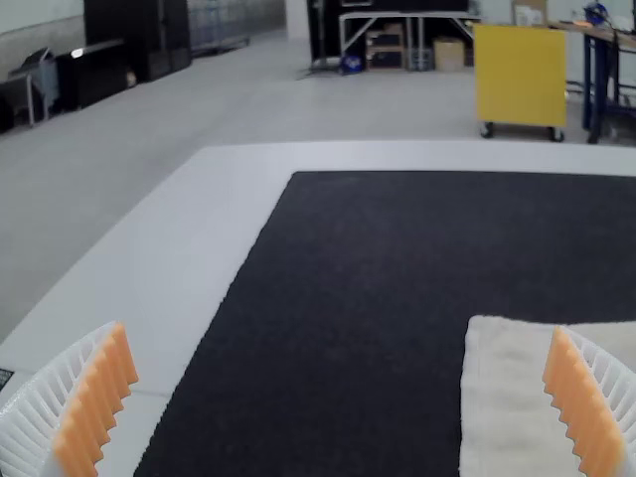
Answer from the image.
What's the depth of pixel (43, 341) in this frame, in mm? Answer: 484 millimetres
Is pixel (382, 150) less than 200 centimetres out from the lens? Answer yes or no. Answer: yes
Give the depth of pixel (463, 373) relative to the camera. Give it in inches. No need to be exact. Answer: 17 inches
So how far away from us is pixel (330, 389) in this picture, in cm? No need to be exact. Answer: 42 centimetres
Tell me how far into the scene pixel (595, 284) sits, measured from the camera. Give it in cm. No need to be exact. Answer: 53 centimetres
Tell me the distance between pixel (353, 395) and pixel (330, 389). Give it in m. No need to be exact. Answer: 0.02 metres
